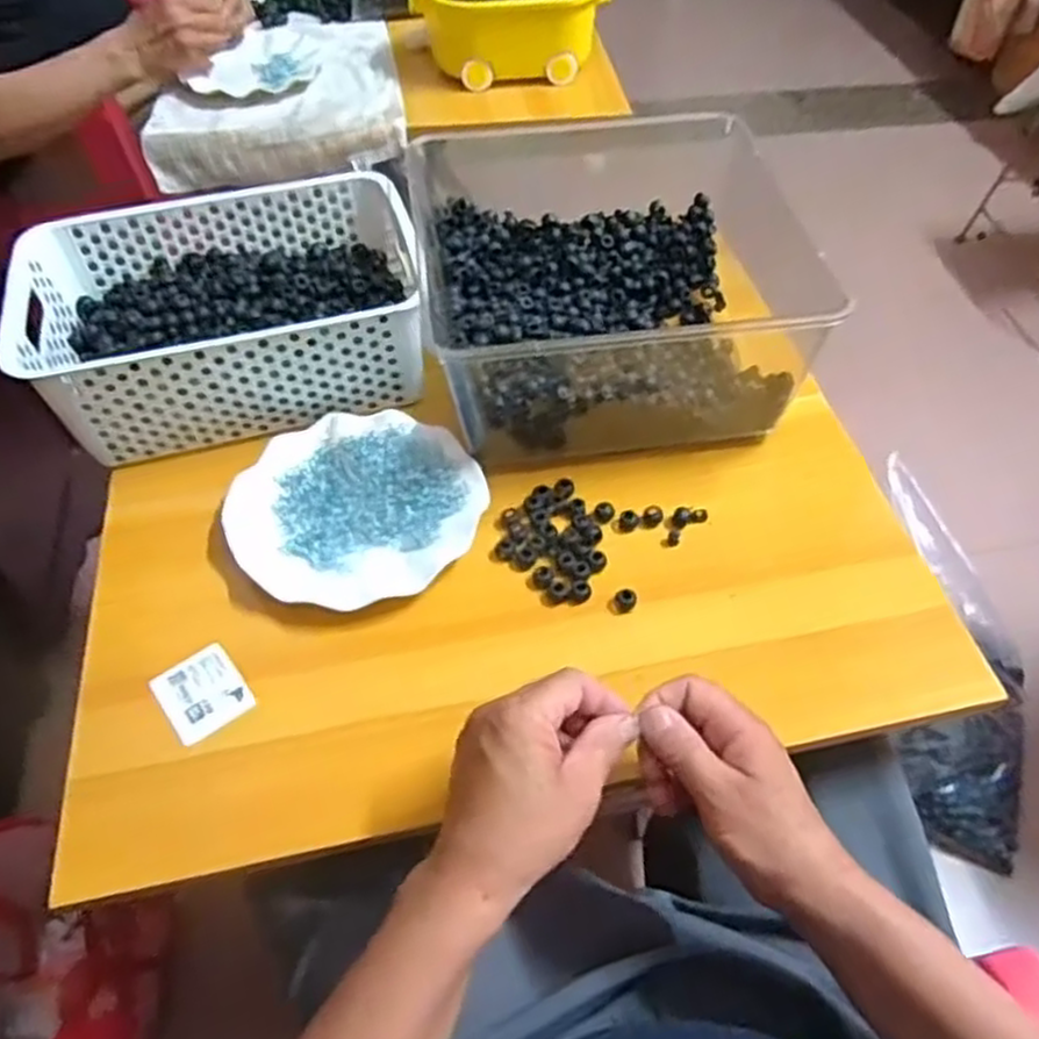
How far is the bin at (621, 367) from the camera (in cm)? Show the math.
Edge pixels: (425, 294), (845, 294)
Real size ~ 35.4 cm
Apparent size = 845 - 425 = 420 px
Focal length ~ 830 px
Depth = focal length * real size / apparent size = 830 * 35.4 / 420 = 70.0 cm
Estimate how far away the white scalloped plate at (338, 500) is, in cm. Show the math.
Edge pixels: (221, 506), (487, 506)
Real size ~ 20.3 cm
Apparent size = 487 - 221 = 266 px
Depth = focal length * real size / apparent size = 830 * 20.3 / 266 = 63.3 cm
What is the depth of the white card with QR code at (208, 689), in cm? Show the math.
Edge pixels: (165, 718), (240, 671)
Real size ~ 5.9 cm
Apparent size = sqrt((240 - 165)**2 + (718 - 671)**2) = 89 px
Depth = focal length * real size / apparent size = 830 * 5.9 / 89 = 55.0 cm
